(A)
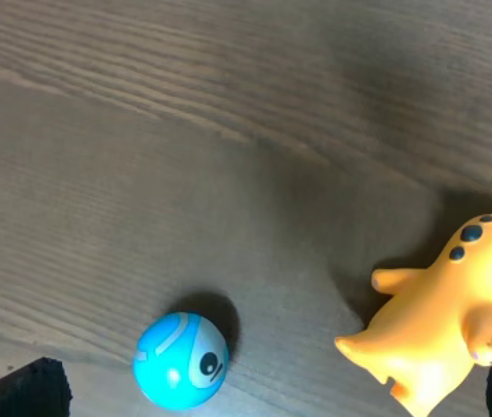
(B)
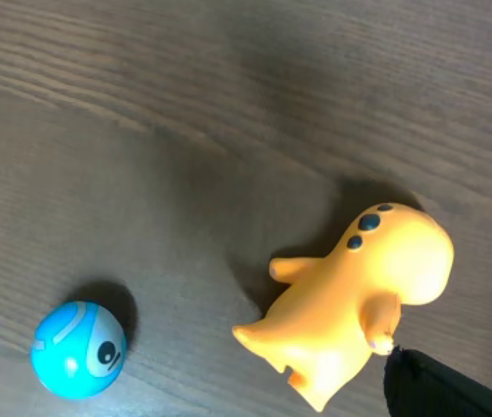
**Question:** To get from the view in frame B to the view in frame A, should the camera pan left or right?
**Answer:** left

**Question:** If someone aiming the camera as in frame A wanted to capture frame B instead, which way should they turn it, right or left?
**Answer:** right

